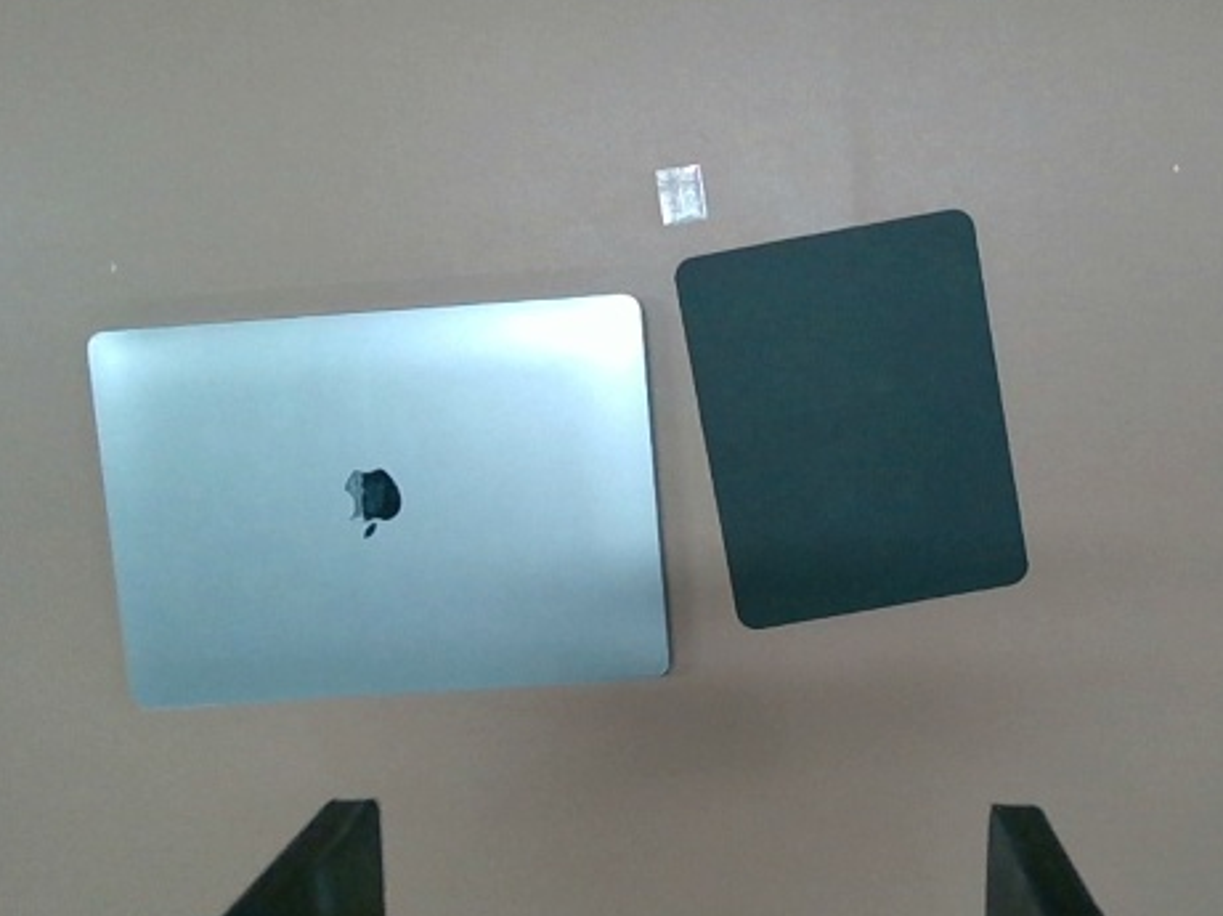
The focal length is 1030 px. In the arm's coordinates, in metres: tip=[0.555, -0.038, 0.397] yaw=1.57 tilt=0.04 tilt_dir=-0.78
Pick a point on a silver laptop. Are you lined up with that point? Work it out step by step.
Silver laptop: pixel (362, 500)
Where the gripper would land: (753, 467)
Offset right in the picture ≈ -0.213 m
Offset up in the picture ≈ -0.012 m
Picture right, in the arm's axes = (cos(yaw), sin(yaw)) = (cos(1.57), sin(1.57)) = (0.001, 1.000)
Picture up, in the arm's axes = (-sin(yaw), cos(yaw)) = (-1.000, 0.001)
Move = offset right × picture right + offset up × picture up = -0.213 × (0.001, 1.000) + (-0.012) × (-1.000, 0.001) = (0.012, -0.213) m
New position = tip + move = (0.555, -0.038) + (0.012, -0.213) = (0.567, -0.251) m
Length of the move = √(0.012² + (-0.213)²) = 0.213 m
Lined up (within 0.02 m)? 0.213 ≥ 0.02, so no
